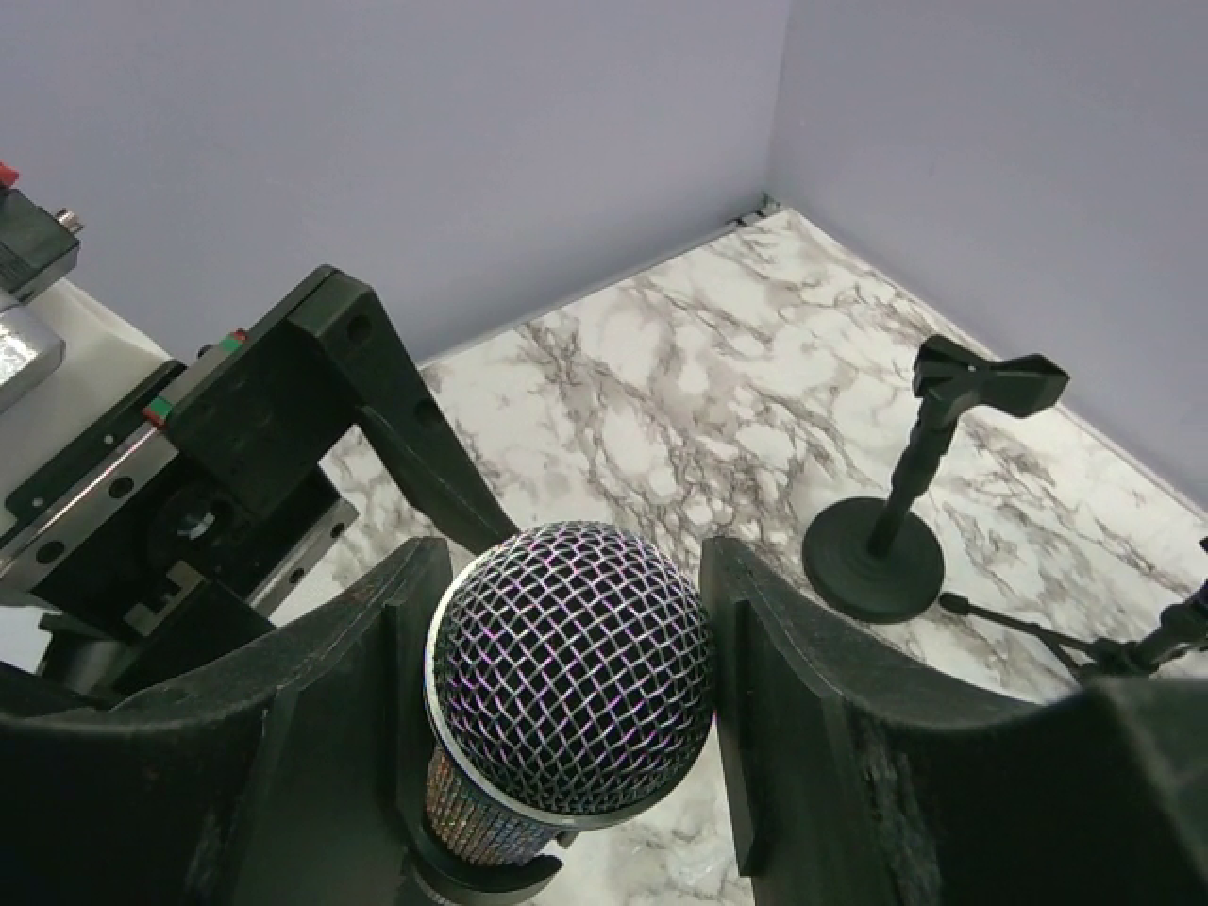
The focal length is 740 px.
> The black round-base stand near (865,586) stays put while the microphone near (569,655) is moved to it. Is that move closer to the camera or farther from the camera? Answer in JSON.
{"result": "farther"}
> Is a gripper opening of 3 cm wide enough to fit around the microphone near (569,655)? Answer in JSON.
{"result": false}
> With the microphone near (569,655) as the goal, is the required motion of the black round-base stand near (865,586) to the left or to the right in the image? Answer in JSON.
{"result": "left"}
